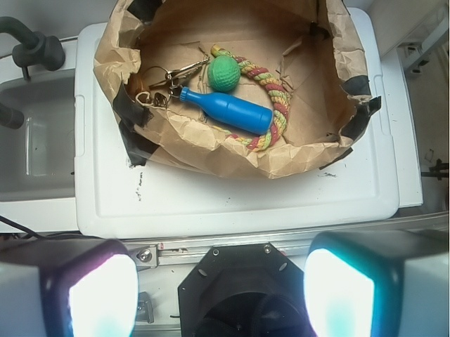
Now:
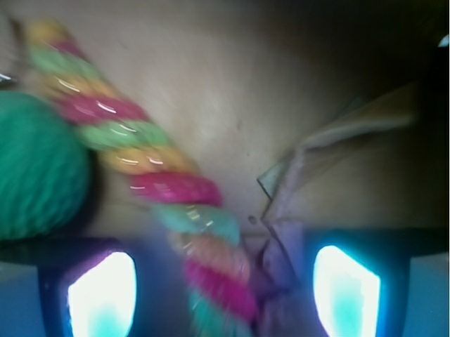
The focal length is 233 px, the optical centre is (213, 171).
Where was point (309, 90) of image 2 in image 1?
[281, 46]
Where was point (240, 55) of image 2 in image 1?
[262, 43]
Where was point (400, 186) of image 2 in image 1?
[312, 61]
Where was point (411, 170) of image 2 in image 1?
[313, 56]
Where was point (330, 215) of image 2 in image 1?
[296, 73]
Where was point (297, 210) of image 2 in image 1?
[287, 73]
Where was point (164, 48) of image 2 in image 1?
[243, 46]
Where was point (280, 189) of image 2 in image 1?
[281, 70]
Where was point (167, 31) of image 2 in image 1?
[242, 42]
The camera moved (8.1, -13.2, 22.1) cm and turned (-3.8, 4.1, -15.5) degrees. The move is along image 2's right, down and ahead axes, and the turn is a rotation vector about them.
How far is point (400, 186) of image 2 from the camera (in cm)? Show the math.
In image 1: (312, 61)
Lens distortion: too large to triangulate
Estimated depth ~ 7.4 cm
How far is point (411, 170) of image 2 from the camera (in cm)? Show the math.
In image 1: (313, 56)
Lens distortion: too large to triangulate
Estimated depth ~ 7.3 cm
